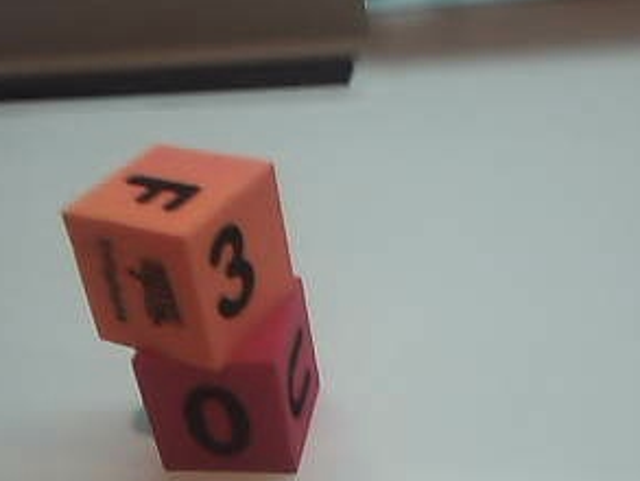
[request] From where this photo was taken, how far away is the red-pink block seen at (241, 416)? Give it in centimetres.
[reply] Around 33.8 cm
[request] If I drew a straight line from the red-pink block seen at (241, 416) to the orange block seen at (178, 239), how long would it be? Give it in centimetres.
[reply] Around 7.3 cm
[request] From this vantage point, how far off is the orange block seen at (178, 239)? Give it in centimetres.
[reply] Around 29.6 cm
